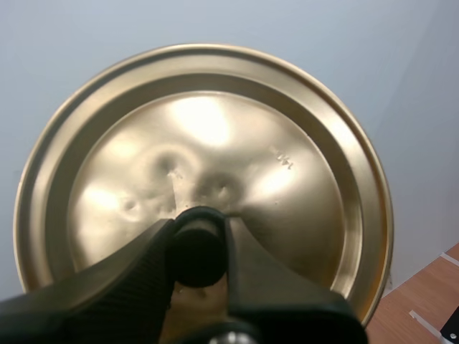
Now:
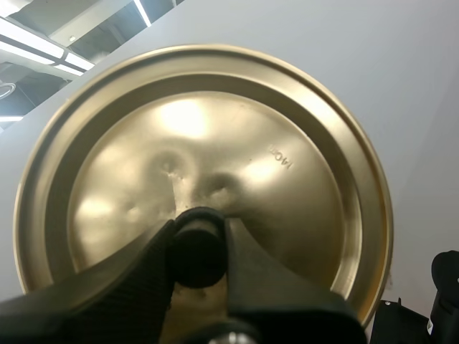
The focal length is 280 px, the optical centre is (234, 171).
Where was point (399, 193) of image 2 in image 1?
hidden
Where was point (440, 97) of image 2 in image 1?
[386, 107]
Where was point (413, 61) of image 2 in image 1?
[366, 67]
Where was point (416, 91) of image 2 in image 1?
[366, 98]
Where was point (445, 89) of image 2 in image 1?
[391, 99]
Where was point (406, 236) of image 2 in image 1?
hidden
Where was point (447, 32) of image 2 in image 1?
[397, 43]
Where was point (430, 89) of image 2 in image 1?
[378, 97]
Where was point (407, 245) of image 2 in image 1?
hidden
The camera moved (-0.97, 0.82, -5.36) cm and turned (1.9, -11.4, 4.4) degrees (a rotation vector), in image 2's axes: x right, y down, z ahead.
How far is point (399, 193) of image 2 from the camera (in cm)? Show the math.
Same point in image 1: hidden, so can't triangulate
Estimated depth ~ 51.4 cm
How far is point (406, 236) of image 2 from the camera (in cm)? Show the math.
Same point in image 1: hidden, so can't triangulate
Estimated depth ~ 53.8 cm
